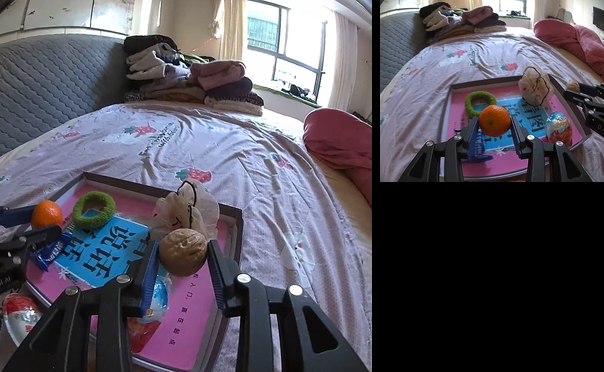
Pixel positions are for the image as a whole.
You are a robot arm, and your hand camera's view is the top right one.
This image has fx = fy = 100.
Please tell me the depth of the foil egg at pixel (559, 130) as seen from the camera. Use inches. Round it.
Depth: 5 in.

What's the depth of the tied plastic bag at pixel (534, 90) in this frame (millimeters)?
It's about 209 mm away.

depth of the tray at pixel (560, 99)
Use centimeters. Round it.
Roughly 22 cm.

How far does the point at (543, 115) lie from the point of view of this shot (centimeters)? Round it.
20 cm.

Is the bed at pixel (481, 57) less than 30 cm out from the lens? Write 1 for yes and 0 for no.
0

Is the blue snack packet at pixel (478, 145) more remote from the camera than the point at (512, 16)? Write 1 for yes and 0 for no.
0

